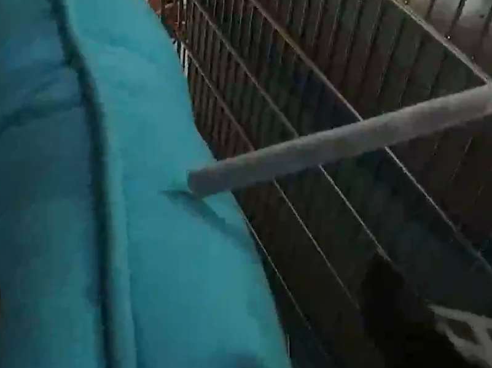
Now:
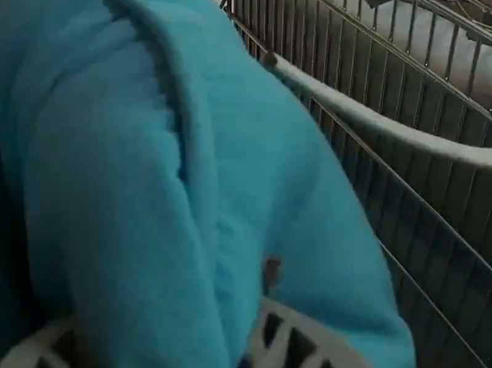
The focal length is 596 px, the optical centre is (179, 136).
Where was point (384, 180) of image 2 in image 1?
[331, 104]
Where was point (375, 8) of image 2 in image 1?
out of view
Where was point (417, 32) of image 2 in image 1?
out of view
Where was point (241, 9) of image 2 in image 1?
out of view
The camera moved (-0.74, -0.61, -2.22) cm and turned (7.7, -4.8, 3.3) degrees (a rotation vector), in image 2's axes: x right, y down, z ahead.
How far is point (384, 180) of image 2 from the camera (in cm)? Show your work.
Same point in image 1: (331, 104)
Lens distortion: small
Without the rotation = (331, 104) rotated by (-7.7, 4.8, -3.3) degrees = (386, 174)
Parallax in y = 174 - 180 = -6 px, too small to triangulate
Depth by eye ≈ 46.0 cm
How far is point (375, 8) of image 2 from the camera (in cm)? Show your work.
Same point in image 1: out of view, so can't triangulate
Depth by eye ≈ 41.9 cm
